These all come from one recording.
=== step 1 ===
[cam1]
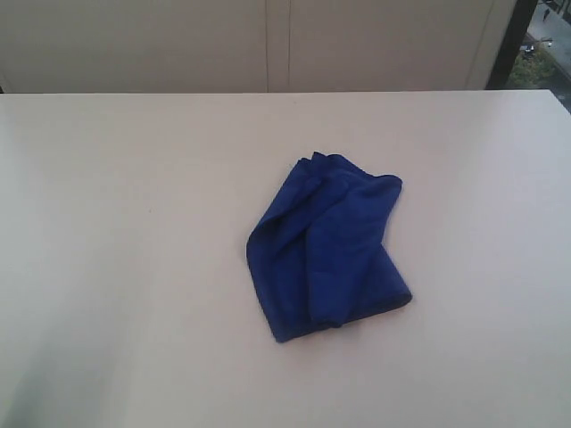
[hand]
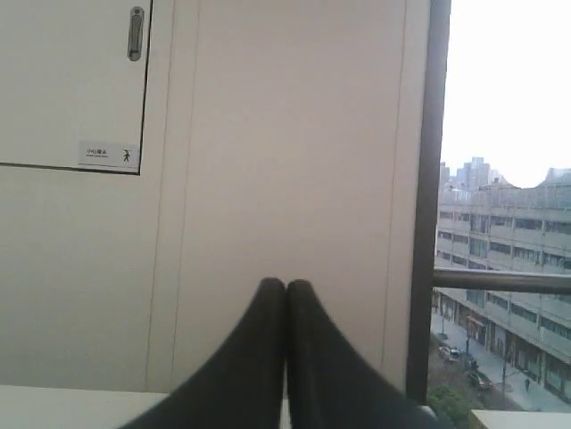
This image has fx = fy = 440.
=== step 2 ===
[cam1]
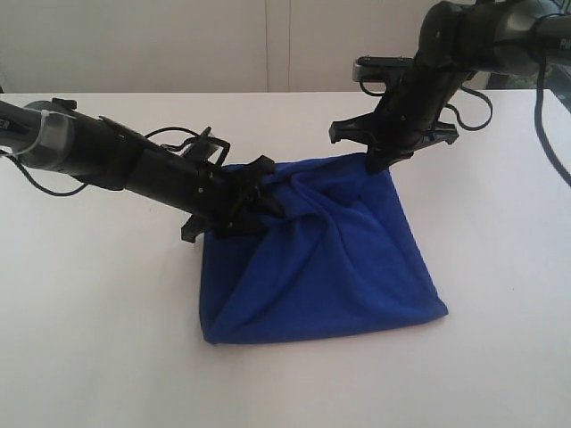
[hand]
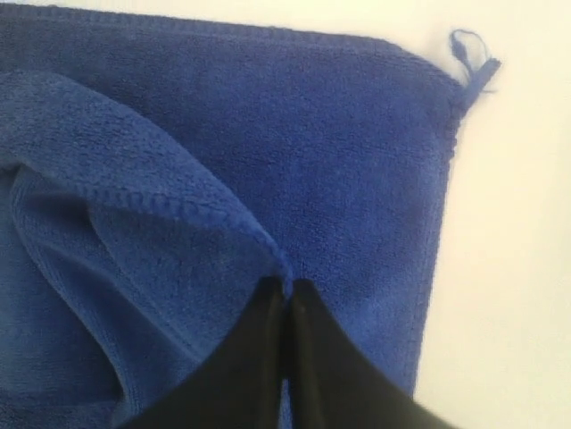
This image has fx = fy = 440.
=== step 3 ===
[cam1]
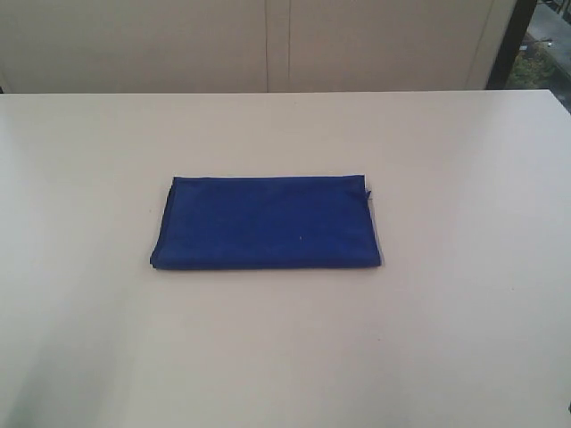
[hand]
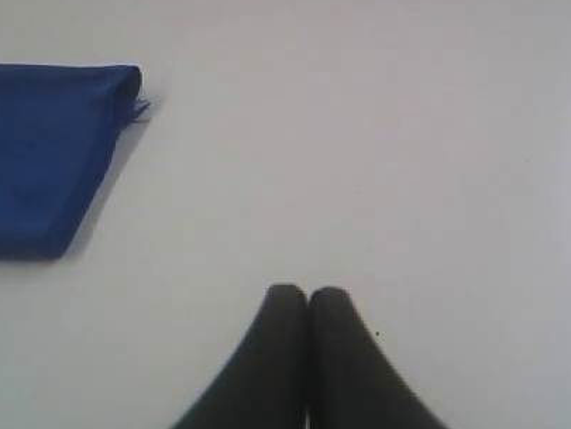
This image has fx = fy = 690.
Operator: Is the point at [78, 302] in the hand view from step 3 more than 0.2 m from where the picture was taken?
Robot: Yes.
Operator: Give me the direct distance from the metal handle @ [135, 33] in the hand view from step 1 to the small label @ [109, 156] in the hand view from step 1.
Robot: 0.220 m.
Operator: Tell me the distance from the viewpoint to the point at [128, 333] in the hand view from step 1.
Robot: 0.795 m.
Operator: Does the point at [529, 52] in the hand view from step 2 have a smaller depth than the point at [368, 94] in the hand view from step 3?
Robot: Yes.
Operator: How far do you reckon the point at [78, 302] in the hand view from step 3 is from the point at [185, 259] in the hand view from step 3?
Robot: 0.055 m.
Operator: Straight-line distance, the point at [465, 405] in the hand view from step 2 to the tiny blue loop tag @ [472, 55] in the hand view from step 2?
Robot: 0.142 m.
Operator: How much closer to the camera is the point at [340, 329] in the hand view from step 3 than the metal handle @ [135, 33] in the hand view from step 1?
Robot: 0.672 m.
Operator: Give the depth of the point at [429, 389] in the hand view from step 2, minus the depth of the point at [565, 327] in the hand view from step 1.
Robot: -0.792 m.
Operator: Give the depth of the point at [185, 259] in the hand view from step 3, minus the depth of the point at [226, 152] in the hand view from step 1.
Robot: -0.430 m.
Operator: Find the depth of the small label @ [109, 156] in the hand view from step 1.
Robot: 0.778 m.
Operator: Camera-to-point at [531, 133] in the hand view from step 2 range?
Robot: 0.177 m.
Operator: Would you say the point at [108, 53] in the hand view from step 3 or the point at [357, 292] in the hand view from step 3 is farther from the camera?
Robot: The point at [108, 53] in the hand view from step 3.
